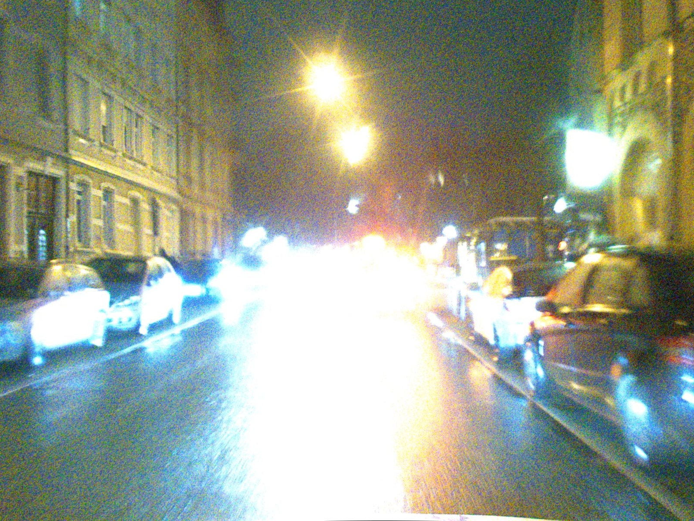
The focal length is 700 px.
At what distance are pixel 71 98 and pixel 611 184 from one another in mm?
16364

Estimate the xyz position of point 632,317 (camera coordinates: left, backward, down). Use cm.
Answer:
(-189, -455, 36)

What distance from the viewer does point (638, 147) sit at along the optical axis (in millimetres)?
14964

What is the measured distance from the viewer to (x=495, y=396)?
7835 millimetres

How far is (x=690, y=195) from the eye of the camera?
12345 millimetres

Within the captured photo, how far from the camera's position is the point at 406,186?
6200cm

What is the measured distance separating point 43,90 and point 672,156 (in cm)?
1746

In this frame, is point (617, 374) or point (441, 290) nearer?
point (617, 374)

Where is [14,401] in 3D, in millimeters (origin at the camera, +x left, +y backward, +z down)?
(3688, -7973, 1489)

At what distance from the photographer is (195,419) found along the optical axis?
22.5 ft

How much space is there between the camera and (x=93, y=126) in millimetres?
24284

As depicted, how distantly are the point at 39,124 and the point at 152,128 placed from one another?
1139 cm

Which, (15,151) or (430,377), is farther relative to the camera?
(15,151)

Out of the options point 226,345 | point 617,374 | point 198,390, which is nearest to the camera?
point 617,374

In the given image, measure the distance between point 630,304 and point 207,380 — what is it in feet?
18.5

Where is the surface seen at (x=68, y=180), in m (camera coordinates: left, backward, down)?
(8.65, -22.19, -2.37)

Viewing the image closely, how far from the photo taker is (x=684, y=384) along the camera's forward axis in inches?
178

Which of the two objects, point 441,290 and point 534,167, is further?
point 534,167

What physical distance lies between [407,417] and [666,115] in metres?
9.33

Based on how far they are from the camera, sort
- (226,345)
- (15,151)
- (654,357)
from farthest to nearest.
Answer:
(15,151), (226,345), (654,357)

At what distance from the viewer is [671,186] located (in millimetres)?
12940

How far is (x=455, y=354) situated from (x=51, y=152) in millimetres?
14666

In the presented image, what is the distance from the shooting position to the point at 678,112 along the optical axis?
1270 centimetres
